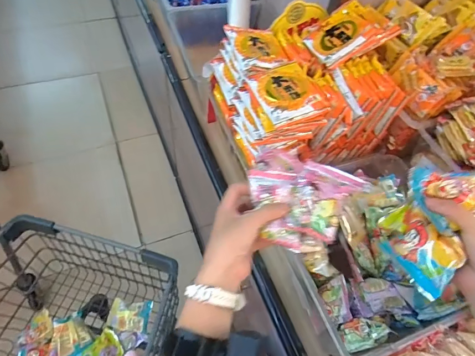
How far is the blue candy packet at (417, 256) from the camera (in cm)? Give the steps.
Edges: (391, 210), (453, 277)
True size ≈ 9.6 cm
Size in pixels = √((453 − 391)² + (277 − 210)²) = 91 px
Focal length ≈ 330 px
Depth = focal length × true size / size in pixels = 330 × 9.6 / 91 = 34.8 cm
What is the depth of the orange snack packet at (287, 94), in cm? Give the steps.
Edges: (246, 78), (329, 109)
True size ≈ 15.0 cm
Size in pixels = √((329 − 246)² + (109 − 78)²) = 89 px
Depth = focal length × true size / size in pixels = 330 × 15.0 / 89 = 55.6 cm
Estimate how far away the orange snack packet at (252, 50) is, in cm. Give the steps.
Edges: (224, 25), (289, 61)
True size ≈ 14.1 cm
Size in pixels = √((289 − 224)² + (61 − 25)²) = 74 px
Depth = focal length × true size / size in pixels = 330 × 14.1 / 74 = 62.9 cm
